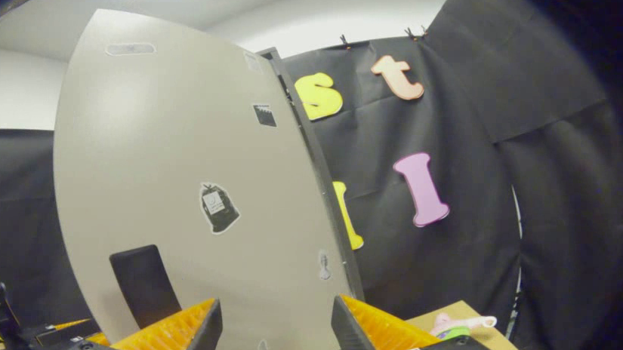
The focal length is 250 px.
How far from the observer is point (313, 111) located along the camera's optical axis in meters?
0.993

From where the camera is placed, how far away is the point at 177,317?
9.5cm

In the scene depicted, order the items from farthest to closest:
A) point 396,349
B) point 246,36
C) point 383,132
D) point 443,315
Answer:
point 246,36 > point 383,132 > point 443,315 > point 396,349

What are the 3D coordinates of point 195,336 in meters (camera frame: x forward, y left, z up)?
(0.081, 0.053, -0.088)

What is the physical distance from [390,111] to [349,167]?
33.7cm

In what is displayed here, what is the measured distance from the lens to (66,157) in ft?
0.313

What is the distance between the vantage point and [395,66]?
3.259 ft

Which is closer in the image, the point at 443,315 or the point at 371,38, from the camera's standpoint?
the point at 443,315

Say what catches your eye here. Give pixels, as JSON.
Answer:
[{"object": "door", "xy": [191, 216]}]

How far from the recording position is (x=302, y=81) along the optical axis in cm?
105.1

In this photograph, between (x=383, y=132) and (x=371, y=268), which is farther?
(x=383, y=132)

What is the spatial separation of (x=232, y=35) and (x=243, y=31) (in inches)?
2.94

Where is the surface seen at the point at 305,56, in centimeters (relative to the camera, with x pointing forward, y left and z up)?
(108.7, 0.1, 68.1)

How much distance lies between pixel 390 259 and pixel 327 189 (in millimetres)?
493

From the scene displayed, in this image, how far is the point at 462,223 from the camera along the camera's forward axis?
2.504 feet

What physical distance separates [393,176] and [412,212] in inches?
6.37

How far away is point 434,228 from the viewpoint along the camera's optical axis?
30.35 inches

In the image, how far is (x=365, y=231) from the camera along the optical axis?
78.9cm
